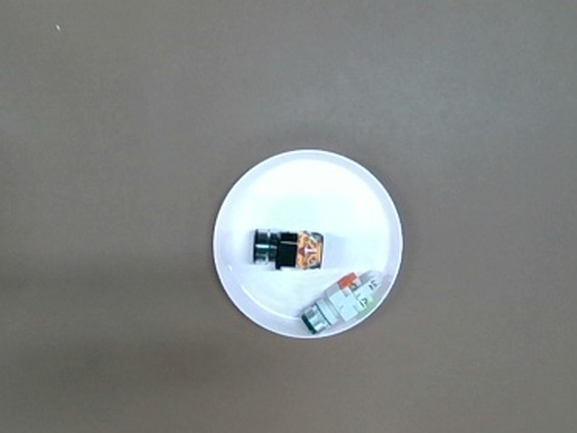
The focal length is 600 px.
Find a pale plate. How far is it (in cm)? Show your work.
Position in the image: (302, 190)
Endpoints: (213, 243), (402, 243)
Apparent span = 402 - 213 = 189 px
Actual span ≈ 18.5 cm
Distance = focal length · actual span / apparent span = 600 · 18.5 / 189 = 58.7 cm
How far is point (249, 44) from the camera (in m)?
0.58
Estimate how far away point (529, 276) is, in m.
0.61
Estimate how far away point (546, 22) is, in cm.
58.1
